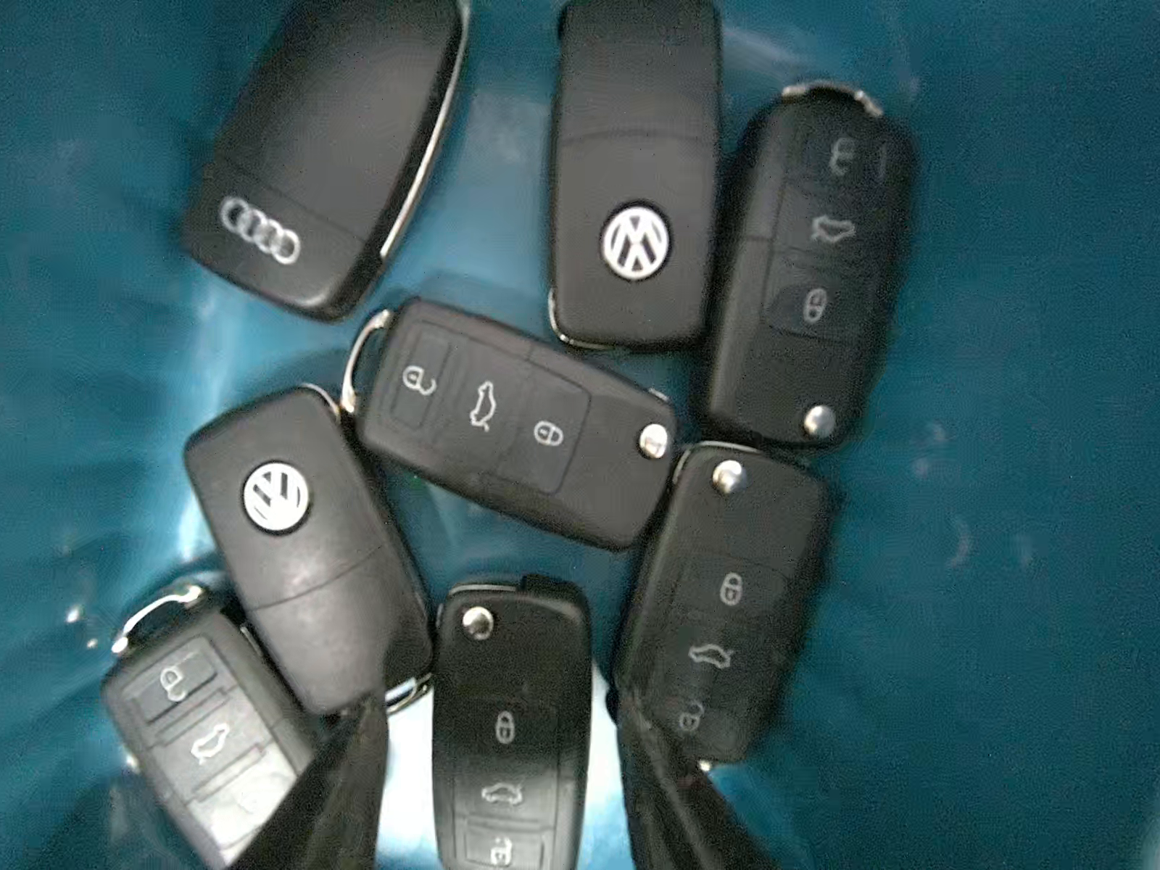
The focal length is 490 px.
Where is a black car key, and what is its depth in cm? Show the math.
Location: (512, 702)
Edge pixels: (433, 723), (589, 723)
Size in pixels = 589 − 433 = 156 px
Real size ≈ 3.0 cm
Depth = focal length × real size / size in pixels = 490 × 3.0 / 156 = 9.4 cm
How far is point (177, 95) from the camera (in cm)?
8.7
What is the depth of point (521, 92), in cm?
9.8
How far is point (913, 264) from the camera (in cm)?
9.3
